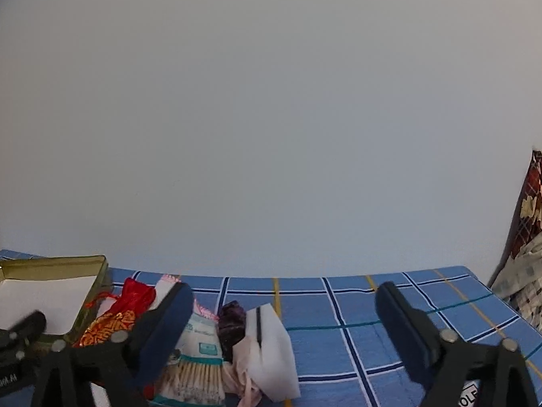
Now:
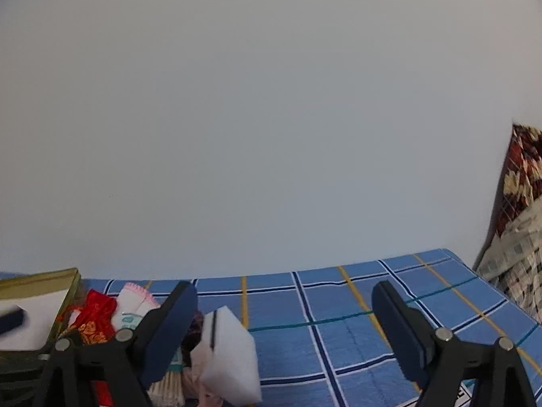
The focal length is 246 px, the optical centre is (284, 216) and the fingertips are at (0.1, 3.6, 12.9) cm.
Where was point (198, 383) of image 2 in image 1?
[245, 376]
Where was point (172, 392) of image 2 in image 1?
[213, 385]
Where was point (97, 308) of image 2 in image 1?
[136, 298]
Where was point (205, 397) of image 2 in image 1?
[251, 391]
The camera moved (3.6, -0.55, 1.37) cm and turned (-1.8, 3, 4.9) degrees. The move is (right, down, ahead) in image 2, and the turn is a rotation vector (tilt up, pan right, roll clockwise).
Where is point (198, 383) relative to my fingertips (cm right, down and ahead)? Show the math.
In image 1: (245, 376)
Lens distortion: too large to triangulate
Estimated depth ≈ 14.7 cm
Right of the camera ≈ -6.5 cm
Down from the camera ≈ 12.7 cm
From the fingertips = (right, down, depth) - fingertips = (-6.5, 12.7, 14.7) - (0.1, 3.6, 12.9) = (-6.6, 9.1, 1.8) cm
Between the fingers? no
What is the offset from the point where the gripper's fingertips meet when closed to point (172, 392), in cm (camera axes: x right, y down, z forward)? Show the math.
In image 1: (213, 385)
Lens distortion: too large to triangulate
Estimated depth ≈ 14.0 cm
Right of the camera ≈ -8.7 cm
Down from the camera ≈ 13.7 cm
From the fingertips = (right, down, depth) - fingertips = (-8.7, 13.7, 14.0) - (0.1, 3.6, 12.9) = (-8.8, 10.1, 1.1) cm
Between the fingers? no
